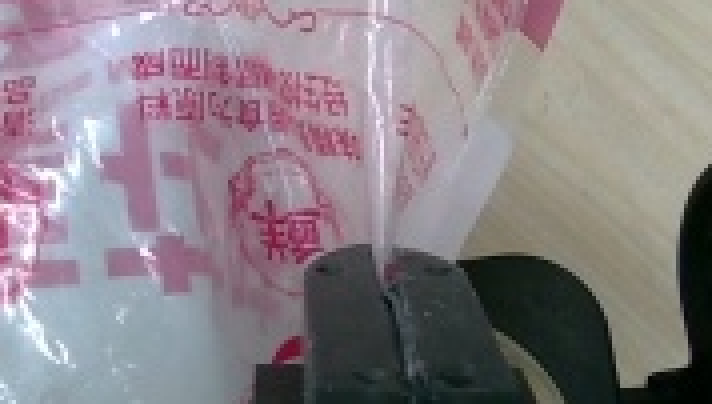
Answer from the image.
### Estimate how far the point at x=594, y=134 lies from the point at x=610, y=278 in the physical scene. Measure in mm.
43 mm

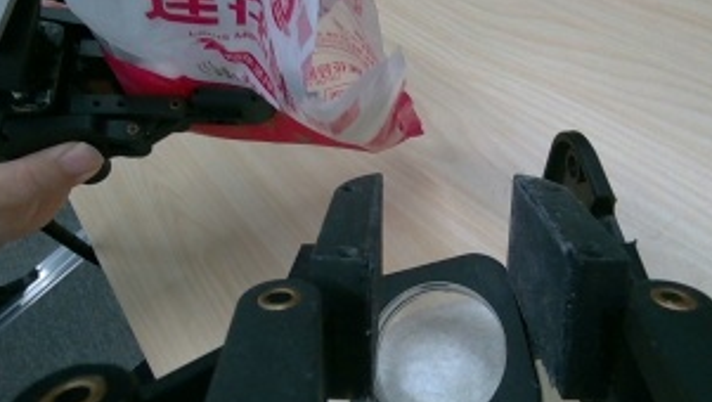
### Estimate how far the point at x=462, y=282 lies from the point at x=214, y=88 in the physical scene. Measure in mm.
144 mm

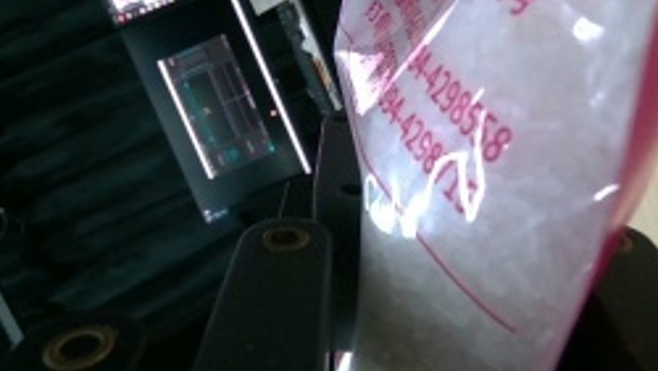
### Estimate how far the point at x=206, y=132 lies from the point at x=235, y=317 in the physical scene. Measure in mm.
1732 mm

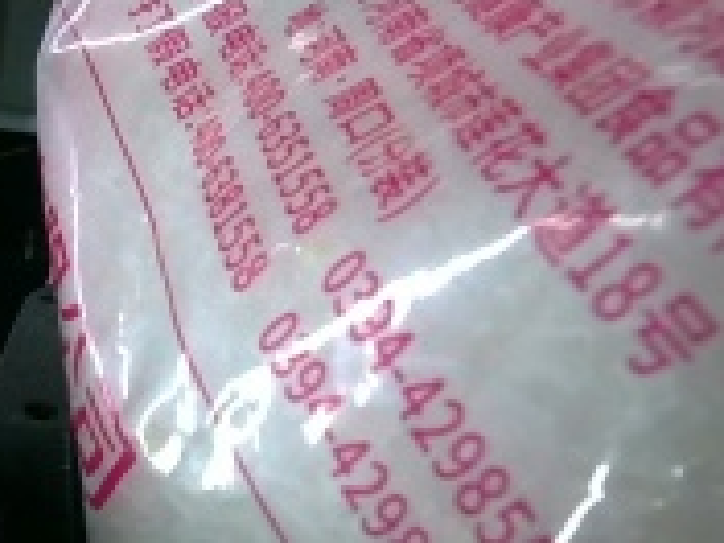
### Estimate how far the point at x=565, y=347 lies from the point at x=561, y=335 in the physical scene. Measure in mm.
1 mm

